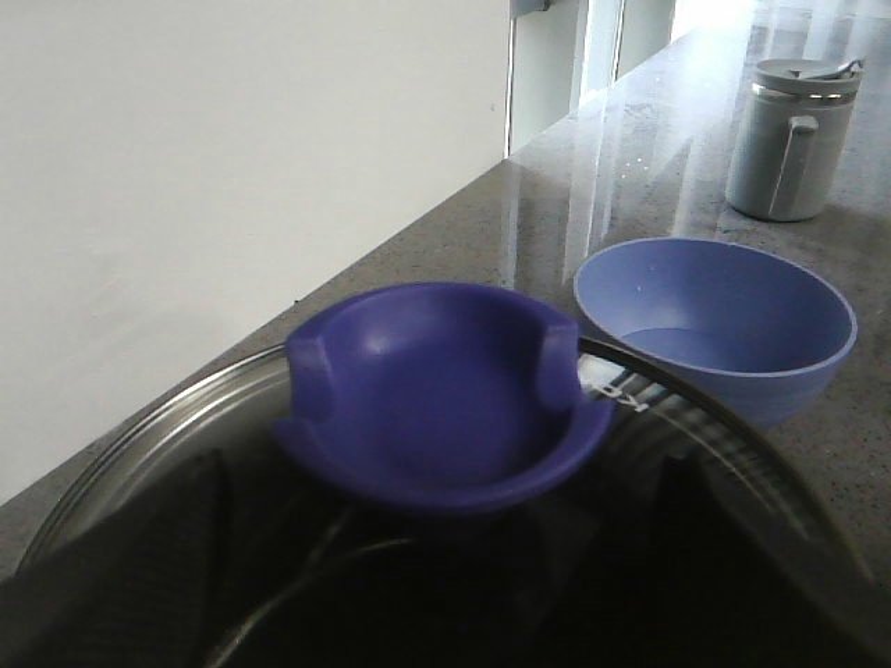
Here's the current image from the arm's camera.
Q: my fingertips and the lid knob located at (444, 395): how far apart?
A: 22 millimeters, roughly.
